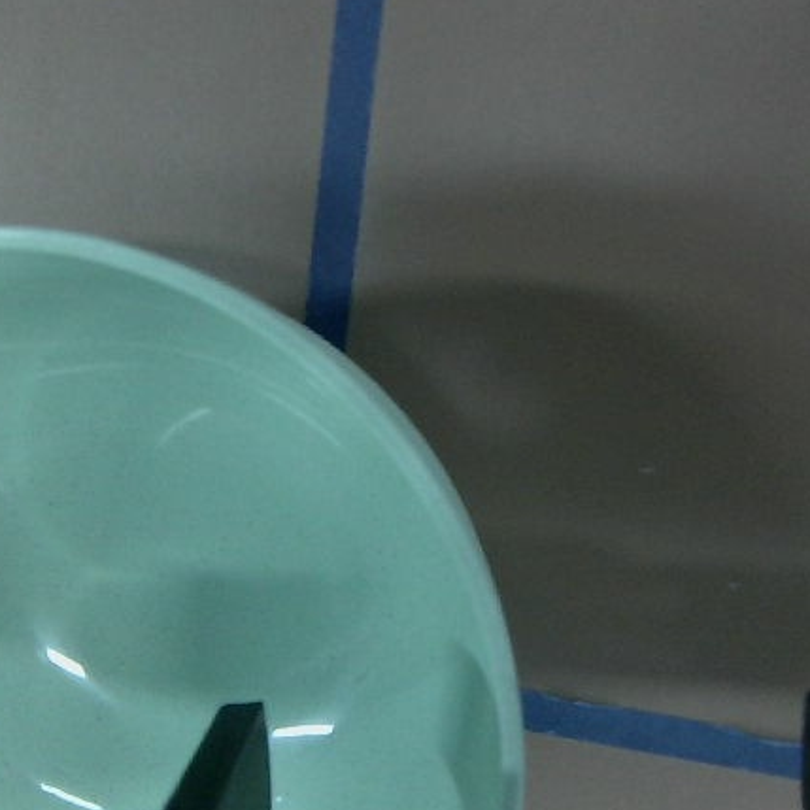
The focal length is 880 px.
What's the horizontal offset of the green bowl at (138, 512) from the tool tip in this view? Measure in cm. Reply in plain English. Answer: 8.1 cm to the left to line up with the green bowl at (138, 512).
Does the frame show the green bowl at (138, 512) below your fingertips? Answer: No.
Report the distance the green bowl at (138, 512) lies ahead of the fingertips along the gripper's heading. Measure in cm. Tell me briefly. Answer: 2.9 cm along the approach axis.
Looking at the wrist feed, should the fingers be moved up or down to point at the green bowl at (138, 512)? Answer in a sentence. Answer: Move the hand up.
